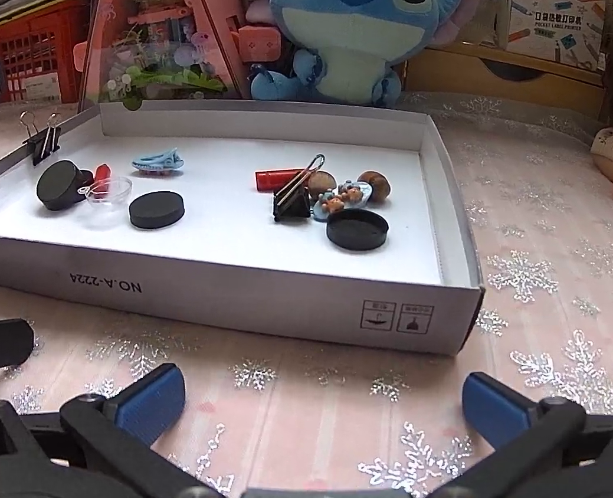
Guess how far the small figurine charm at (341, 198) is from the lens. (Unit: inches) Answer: 9.9 in
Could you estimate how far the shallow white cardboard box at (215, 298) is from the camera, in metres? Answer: 0.167 m
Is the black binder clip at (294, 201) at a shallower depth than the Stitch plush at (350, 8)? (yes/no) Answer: yes
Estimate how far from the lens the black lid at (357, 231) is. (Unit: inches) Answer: 9.1 in
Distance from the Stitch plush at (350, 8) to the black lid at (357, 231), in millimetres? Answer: 196 mm
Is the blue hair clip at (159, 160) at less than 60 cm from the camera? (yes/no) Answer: yes
